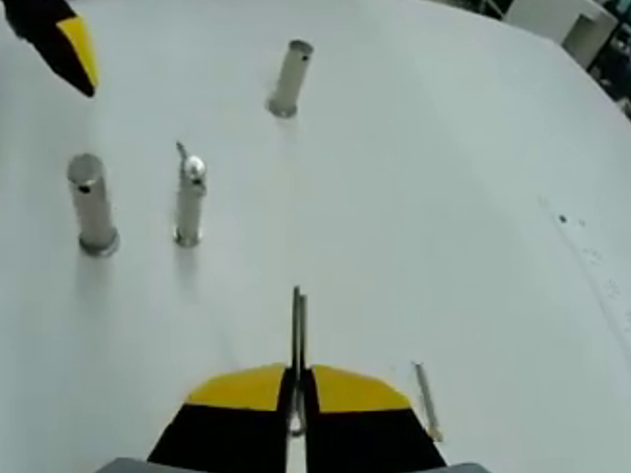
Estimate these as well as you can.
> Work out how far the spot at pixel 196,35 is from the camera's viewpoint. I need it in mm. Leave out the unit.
367
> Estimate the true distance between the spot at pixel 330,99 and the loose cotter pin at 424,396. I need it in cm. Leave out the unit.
26.8
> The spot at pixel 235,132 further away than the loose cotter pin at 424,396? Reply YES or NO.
YES
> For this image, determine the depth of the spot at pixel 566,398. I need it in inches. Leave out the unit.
10.2
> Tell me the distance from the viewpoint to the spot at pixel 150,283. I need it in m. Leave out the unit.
0.219
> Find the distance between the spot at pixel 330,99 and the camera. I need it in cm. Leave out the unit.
36.8
